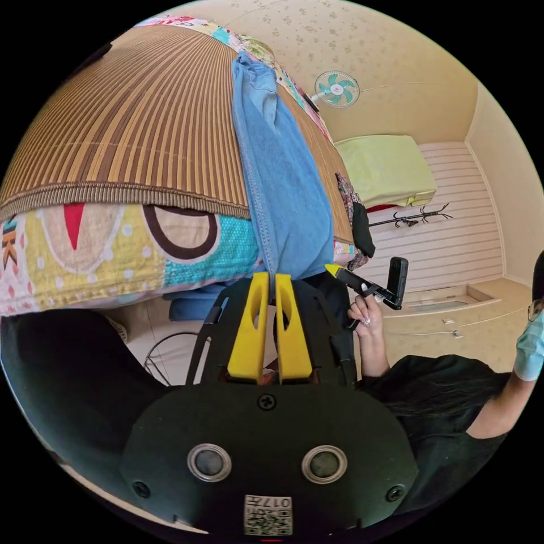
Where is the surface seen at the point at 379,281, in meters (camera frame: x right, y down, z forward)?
(1.482, 0.068, 1.988)

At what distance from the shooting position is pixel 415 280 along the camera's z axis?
1681mm

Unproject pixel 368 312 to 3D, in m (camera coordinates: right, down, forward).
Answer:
(0.197, 0.075, 0.303)

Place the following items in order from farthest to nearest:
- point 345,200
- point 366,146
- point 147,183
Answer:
point 366,146, point 345,200, point 147,183

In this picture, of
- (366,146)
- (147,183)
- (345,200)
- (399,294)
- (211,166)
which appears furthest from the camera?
(366,146)

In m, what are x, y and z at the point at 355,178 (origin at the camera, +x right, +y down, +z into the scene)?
(0.936, -1.151, 1.538)

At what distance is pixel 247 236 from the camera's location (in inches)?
7.17

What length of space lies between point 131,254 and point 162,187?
0.189 feet

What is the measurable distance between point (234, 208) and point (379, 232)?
2268 mm

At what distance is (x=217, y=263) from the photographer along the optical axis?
0.526 ft

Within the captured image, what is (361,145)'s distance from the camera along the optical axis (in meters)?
1.35

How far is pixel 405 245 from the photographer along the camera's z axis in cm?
166.7

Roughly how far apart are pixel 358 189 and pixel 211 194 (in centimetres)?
198.6

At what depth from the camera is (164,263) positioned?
115 millimetres

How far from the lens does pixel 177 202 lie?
0.11 metres

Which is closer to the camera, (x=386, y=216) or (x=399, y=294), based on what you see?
(x=399, y=294)

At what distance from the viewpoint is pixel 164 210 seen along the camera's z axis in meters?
0.10

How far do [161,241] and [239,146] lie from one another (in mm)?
168

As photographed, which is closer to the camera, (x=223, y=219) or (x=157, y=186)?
(x=157, y=186)

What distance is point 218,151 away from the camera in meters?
0.14

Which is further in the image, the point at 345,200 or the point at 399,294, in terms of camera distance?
the point at 345,200

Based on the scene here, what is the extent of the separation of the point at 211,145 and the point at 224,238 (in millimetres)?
111

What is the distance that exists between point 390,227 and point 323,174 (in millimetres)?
1816
